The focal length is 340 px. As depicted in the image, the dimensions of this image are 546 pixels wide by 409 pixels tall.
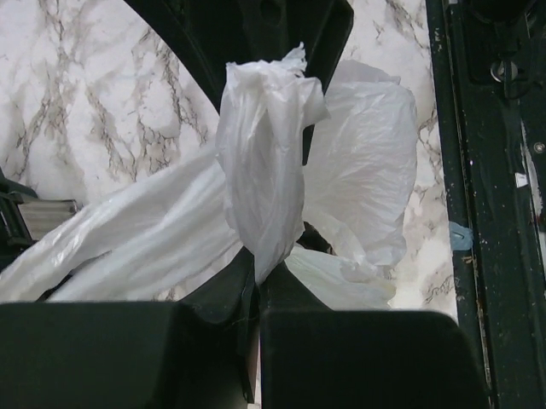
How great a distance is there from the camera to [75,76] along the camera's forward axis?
1.380 feet

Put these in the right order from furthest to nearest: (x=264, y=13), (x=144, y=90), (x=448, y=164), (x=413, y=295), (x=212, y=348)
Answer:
(x=144, y=90)
(x=448, y=164)
(x=413, y=295)
(x=264, y=13)
(x=212, y=348)

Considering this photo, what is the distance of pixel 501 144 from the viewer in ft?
1.235

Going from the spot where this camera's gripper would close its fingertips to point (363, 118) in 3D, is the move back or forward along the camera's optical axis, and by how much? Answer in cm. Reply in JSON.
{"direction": "forward", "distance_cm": 9.6}

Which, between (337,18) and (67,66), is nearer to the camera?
(337,18)

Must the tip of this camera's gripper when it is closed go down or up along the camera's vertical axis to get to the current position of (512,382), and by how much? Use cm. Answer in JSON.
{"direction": "down", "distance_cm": 15.4}

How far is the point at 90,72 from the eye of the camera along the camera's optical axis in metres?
0.421

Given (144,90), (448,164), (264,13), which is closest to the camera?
(264,13)

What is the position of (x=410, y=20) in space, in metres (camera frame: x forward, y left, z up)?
(0.412, -0.169, 0.235)

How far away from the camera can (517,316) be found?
0.340 metres

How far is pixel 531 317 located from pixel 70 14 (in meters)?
0.659

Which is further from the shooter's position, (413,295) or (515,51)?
(515,51)

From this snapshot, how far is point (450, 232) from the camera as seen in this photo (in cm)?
36.2

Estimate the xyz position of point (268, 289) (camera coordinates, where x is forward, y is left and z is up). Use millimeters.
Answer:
(89, 2, -21)

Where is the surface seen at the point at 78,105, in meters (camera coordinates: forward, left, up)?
(0.413, 0.246, 0.129)

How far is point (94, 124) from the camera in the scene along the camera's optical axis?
0.406m

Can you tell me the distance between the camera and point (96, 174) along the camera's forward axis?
39.4cm

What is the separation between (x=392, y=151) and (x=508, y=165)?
0.715ft

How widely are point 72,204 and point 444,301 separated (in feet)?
1.375

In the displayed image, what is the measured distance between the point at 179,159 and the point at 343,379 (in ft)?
1.272

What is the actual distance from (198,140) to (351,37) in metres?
0.227

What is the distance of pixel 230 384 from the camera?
0.066 metres

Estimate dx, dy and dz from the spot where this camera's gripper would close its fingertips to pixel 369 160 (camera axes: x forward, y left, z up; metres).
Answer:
(0.097, -0.076, 0.054)

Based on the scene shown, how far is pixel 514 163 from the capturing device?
0.372 meters

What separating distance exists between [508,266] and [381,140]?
0.230 m

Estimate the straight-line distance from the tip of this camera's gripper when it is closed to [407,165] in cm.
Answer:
15.0

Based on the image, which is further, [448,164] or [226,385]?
[448,164]
